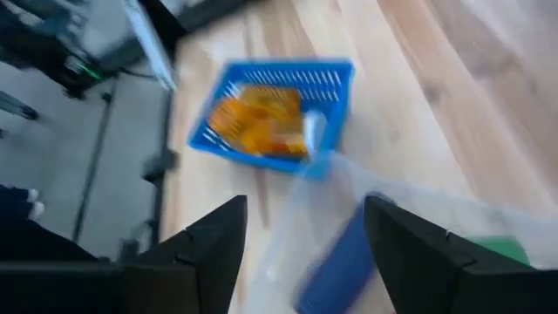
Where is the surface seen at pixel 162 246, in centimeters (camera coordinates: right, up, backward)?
(-2.7, -2.0, -6.5)

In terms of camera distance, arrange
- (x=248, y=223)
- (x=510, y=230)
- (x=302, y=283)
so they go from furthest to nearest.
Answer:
1. (x=248, y=223)
2. (x=302, y=283)
3. (x=510, y=230)

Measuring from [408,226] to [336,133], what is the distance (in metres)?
0.191

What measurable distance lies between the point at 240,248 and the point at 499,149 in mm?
235

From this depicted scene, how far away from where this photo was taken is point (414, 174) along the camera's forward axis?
0.245 meters

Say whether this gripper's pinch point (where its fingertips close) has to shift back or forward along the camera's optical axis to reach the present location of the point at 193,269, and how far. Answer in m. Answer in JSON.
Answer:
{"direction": "back", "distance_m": 0.052}

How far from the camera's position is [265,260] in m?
0.268

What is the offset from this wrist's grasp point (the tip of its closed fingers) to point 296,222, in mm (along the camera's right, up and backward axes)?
(6, -43, -160)

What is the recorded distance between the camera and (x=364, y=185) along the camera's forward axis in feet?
0.850

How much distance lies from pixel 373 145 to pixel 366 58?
112 mm

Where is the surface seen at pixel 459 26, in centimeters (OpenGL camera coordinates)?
(18.6, 13.6, -28.9)

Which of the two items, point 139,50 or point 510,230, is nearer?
point 510,230

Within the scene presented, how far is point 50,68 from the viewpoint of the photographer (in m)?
0.523

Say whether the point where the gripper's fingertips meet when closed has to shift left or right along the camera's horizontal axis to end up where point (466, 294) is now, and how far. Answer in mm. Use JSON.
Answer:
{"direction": "right", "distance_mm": 27}

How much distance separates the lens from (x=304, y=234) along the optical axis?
261 mm

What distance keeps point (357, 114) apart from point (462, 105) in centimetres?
9.4

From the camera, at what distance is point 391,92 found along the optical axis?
0.950ft

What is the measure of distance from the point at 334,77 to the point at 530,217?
0.190 meters

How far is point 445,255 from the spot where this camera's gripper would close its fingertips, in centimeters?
5.4

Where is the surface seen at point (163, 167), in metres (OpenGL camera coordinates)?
(-0.153, -0.013, -0.372)

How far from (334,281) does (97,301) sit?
0.198 meters

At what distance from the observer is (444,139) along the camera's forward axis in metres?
0.248

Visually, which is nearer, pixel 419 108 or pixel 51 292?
pixel 51 292

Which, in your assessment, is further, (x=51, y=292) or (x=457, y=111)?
(x=457, y=111)

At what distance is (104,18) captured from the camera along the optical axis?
283.3 cm

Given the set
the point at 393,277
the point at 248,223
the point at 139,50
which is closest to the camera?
the point at 393,277

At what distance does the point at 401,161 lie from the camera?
255 millimetres
